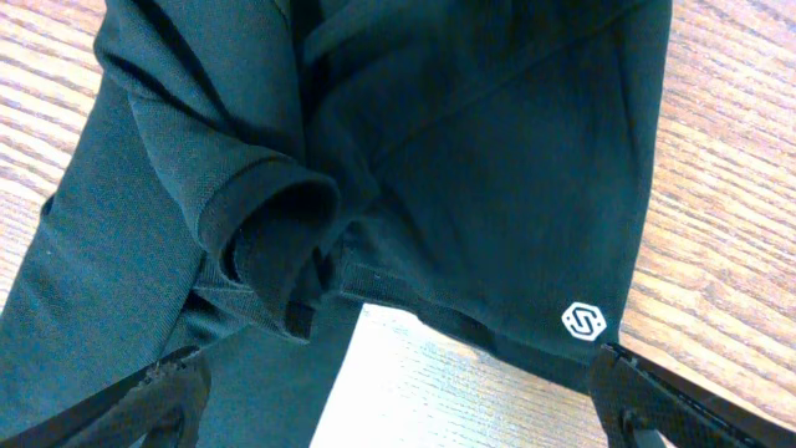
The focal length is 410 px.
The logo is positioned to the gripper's right.
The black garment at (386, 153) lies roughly 10.5 cm from the fingertips.
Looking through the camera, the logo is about 18.9 cm away.
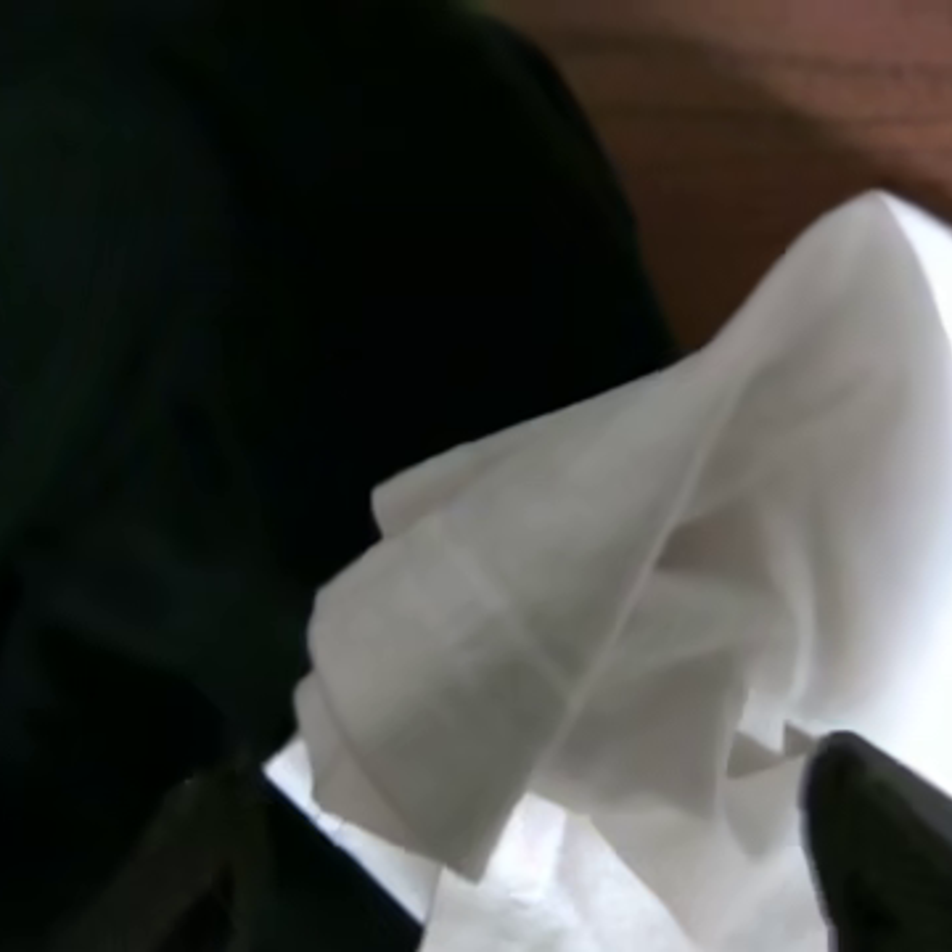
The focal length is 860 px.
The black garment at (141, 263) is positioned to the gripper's left.
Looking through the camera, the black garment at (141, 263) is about 16.3 cm away.
